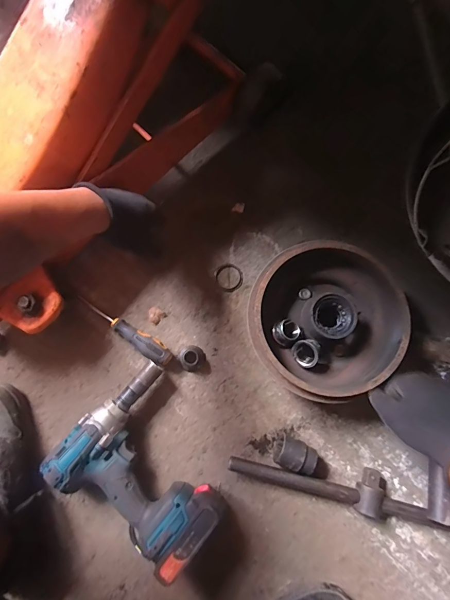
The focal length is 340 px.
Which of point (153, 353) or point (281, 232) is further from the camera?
point (281, 232)

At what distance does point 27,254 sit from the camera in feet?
0.971

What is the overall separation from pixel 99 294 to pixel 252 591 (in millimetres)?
498

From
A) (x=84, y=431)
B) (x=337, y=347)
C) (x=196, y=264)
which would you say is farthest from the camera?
(x=196, y=264)

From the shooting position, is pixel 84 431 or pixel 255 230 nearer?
pixel 84 431

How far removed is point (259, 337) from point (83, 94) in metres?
0.371

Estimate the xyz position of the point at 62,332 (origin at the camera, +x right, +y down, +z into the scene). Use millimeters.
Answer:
(-263, 52, 557)

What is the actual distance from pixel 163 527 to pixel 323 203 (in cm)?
54.8

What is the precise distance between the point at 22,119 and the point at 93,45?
0.399ft

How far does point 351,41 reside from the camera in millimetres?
511

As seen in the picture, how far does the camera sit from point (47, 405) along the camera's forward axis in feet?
1.778

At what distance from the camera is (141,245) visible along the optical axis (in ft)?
1.984

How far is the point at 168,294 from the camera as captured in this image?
58.4 cm

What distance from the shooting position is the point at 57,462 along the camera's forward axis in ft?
1.534

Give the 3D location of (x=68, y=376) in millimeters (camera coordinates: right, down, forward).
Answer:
(-250, 123, 550)

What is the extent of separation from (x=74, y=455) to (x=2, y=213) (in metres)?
0.343

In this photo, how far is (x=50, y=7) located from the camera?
384 millimetres

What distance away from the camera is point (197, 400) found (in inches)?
21.54

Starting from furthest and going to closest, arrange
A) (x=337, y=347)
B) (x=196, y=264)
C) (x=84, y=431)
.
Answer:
(x=196, y=264) > (x=337, y=347) > (x=84, y=431)

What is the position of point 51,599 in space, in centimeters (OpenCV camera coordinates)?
(-24.5, 42.3, 48.5)

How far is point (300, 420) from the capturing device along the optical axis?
542mm

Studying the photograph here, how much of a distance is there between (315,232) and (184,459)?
439 mm

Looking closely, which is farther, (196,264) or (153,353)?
(196,264)
